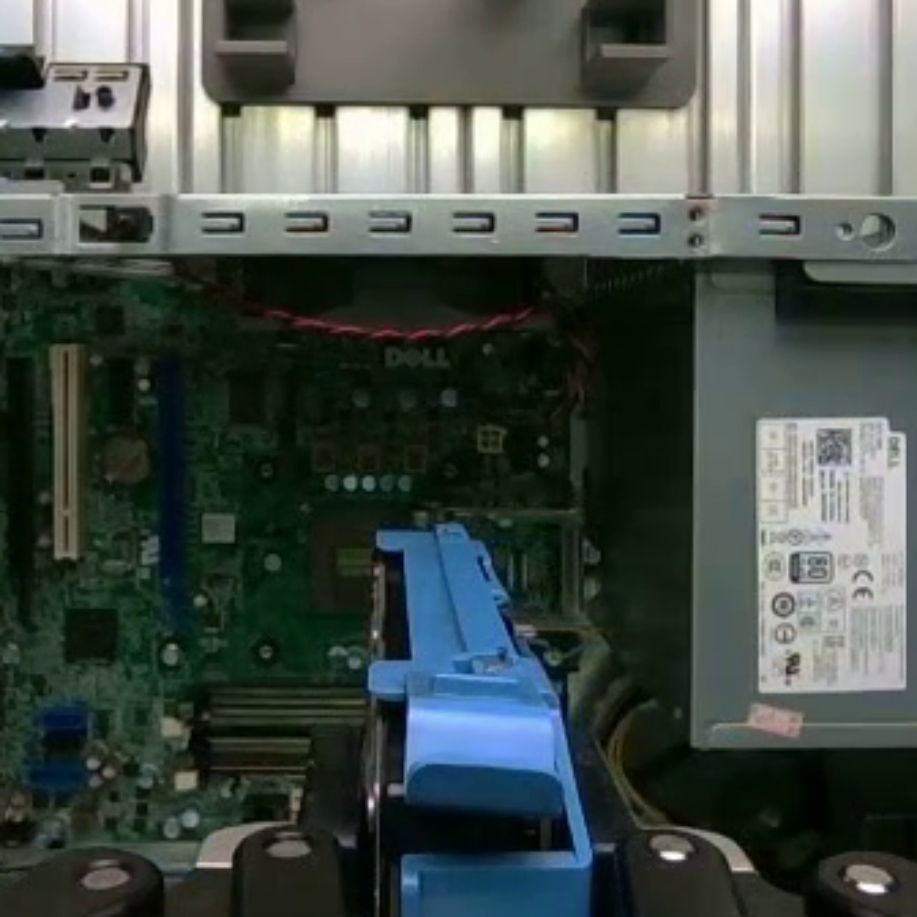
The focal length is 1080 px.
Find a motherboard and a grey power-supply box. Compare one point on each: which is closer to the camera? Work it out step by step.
Motherboard: pixel (249, 514), depth: about 44.3 cm
Grey power-supply box: pixel (820, 514), depth: about 30.3 cm
Comparison: 30.3 < 44.3
Closer: grey power-supply box
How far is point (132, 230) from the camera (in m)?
0.28
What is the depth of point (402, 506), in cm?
44.3
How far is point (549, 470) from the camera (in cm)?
44.2
